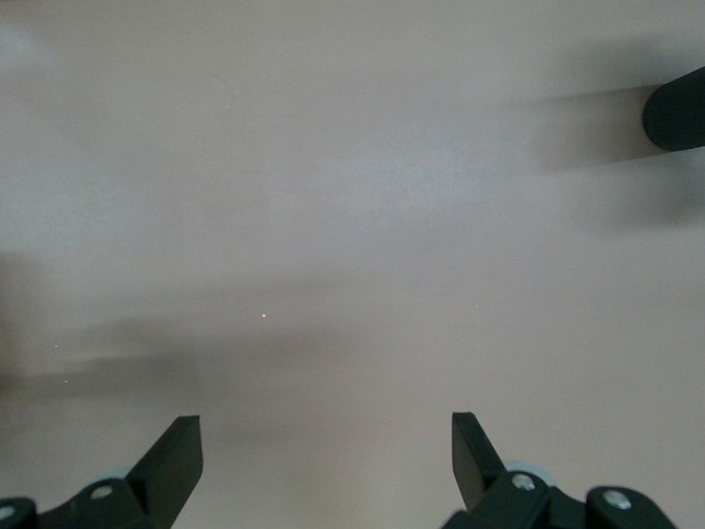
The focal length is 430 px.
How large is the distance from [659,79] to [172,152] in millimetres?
686

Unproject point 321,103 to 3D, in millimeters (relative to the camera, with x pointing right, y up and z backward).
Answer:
(-47, 226, -589)

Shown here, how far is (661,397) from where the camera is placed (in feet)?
2.095

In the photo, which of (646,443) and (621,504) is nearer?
(621,504)

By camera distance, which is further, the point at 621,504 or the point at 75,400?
the point at 75,400

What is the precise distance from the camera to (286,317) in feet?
2.047

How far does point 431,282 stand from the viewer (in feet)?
2.028

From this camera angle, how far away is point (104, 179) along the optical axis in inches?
23.61

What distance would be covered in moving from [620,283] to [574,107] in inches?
10.32

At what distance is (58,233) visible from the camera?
1.994 ft

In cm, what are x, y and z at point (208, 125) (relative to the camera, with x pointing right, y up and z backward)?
(-20.5, 19.7, -59.2)

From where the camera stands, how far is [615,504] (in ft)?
0.311

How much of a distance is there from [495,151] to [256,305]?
15.98 inches

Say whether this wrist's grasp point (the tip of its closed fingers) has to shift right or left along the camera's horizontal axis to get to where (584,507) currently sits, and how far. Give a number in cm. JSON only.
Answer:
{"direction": "right", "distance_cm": 6.6}

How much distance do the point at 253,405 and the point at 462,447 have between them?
1.781 ft

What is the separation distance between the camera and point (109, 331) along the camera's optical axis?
625mm

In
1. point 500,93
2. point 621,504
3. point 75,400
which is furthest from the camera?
point 75,400

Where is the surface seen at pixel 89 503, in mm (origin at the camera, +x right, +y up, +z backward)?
(-63, -56, -100)

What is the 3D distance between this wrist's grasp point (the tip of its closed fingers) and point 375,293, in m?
0.458

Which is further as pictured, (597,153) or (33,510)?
(597,153)

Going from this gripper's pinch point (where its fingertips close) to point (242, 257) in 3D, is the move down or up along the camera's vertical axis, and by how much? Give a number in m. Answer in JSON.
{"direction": "up", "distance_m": 0.073}

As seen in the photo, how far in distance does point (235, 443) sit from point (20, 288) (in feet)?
1.276

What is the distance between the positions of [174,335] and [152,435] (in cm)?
16.2

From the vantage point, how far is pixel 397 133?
594mm

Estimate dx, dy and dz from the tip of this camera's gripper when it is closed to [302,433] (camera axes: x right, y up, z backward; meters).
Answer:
(-0.069, -0.194, -0.481)

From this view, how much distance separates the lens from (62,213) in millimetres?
605

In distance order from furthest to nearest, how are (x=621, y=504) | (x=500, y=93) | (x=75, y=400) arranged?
(x=75, y=400), (x=500, y=93), (x=621, y=504)
